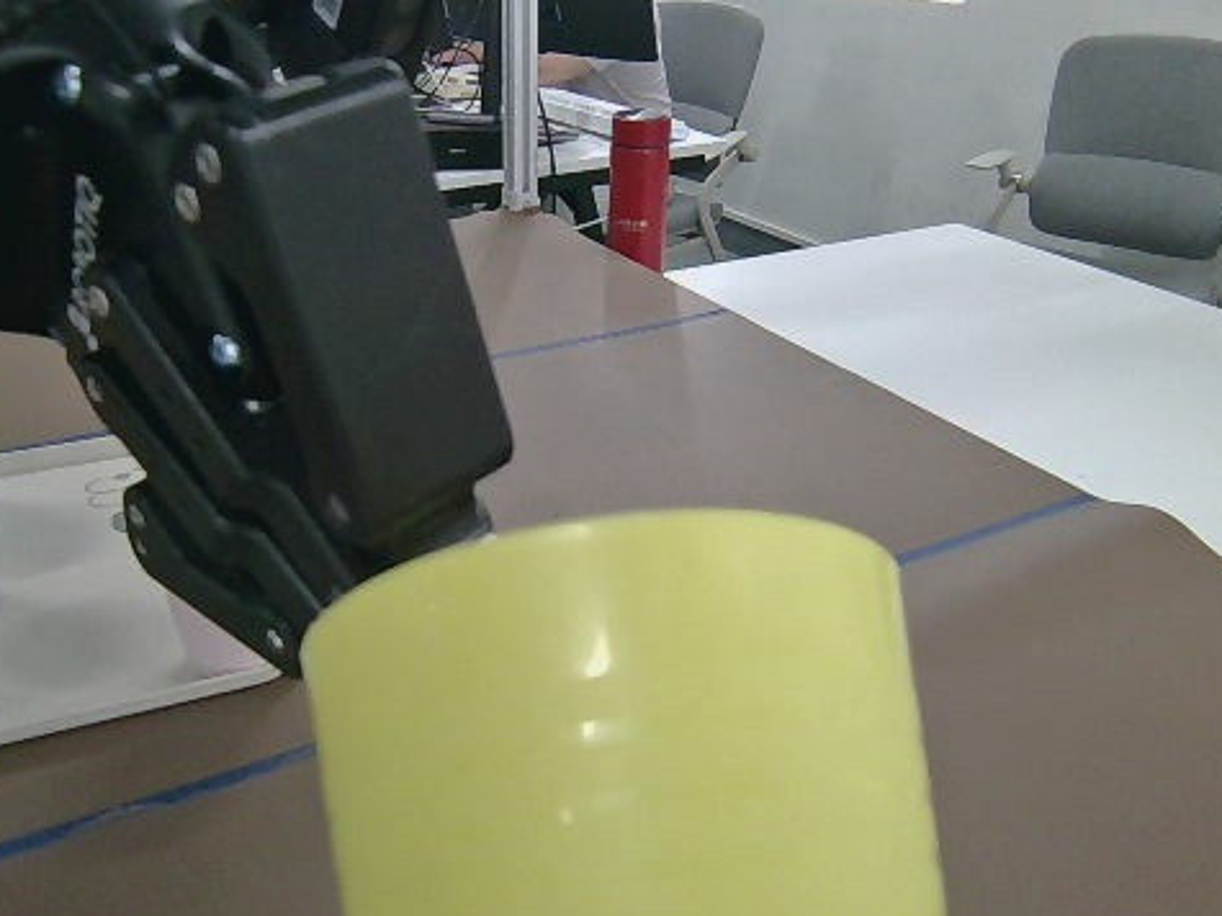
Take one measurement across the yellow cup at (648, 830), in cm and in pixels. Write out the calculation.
True span ≈ 6.3 cm
Opposite edges: (340, 872), (927, 793)
Span in pixels = √((927 − 340)² + (872 − 793)²) = 592 px
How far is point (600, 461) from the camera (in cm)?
82.2
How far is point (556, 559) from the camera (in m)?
0.115
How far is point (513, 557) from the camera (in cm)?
11.6
